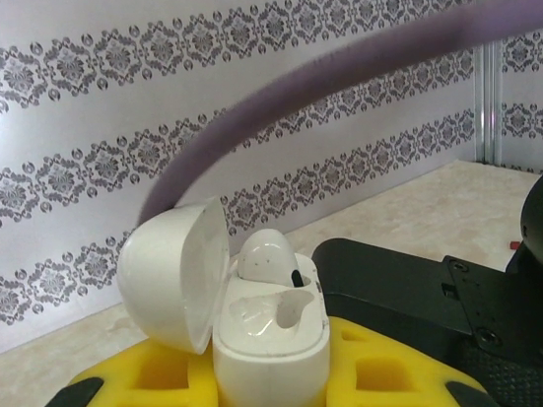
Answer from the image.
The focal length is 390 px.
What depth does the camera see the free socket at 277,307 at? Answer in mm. Its depth is about 72 millimeters.
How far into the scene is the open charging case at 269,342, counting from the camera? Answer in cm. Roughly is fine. It's about 6 centimeters away.
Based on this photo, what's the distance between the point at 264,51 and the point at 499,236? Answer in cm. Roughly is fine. Around 44 centimeters, point to point.
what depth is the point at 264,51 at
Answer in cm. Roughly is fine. Its depth is about 60 centimeters.
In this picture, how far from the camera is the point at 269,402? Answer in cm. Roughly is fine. Looks like 6 centimeters.
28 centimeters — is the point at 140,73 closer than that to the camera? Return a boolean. False
